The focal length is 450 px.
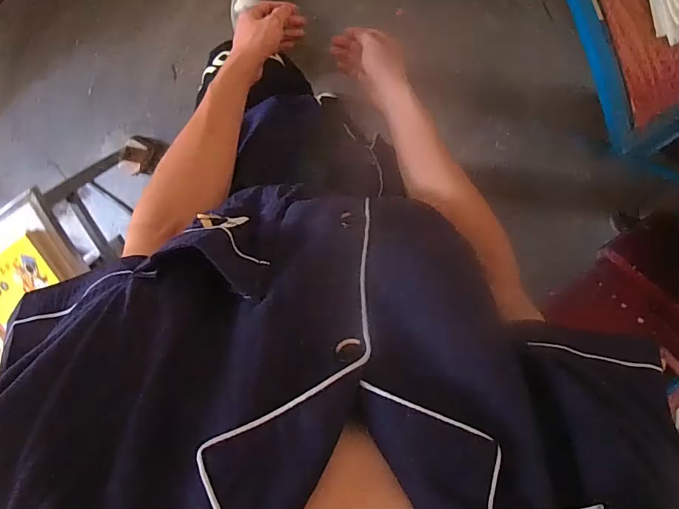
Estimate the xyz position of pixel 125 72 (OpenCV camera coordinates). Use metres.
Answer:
(-0.652, -0.544, 1.186)

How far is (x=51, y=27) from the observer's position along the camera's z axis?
102.9 cm

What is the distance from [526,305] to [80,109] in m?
1.37

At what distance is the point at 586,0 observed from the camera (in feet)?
2.61

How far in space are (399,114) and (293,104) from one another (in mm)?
152

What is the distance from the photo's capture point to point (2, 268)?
74.2 cm

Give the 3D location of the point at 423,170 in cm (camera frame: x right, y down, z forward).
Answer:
(8.5, -8.3, 44.7)

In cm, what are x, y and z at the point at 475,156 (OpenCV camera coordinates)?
(44.5, -30.8, 139.3)

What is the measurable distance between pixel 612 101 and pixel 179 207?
1005mm

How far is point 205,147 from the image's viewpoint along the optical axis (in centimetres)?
40.6

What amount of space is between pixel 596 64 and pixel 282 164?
0.86m

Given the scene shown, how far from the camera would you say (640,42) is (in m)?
0.83

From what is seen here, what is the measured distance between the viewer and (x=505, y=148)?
137.4 centimetres

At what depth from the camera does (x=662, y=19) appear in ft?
2.50

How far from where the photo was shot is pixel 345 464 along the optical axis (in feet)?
0.66

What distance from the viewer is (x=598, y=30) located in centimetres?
81.5
